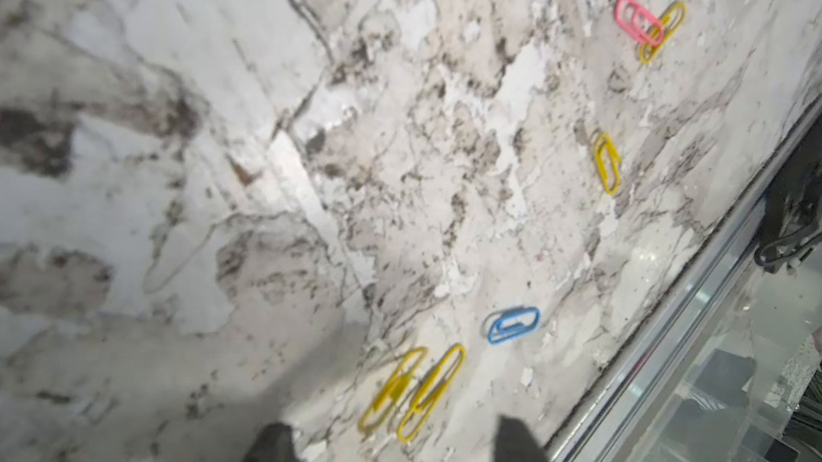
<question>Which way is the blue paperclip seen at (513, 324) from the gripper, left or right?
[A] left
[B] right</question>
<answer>[B]</answer>
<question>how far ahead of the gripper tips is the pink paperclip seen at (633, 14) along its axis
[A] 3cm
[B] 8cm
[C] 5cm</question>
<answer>[B]</answer>
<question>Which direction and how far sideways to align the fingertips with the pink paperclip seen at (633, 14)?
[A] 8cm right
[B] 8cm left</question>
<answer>[A]</answer>
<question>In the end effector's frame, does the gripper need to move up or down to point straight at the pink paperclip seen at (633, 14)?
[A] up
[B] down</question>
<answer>[A]</answer>
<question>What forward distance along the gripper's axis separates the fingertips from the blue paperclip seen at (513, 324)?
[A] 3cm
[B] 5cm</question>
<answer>[B]</answer>
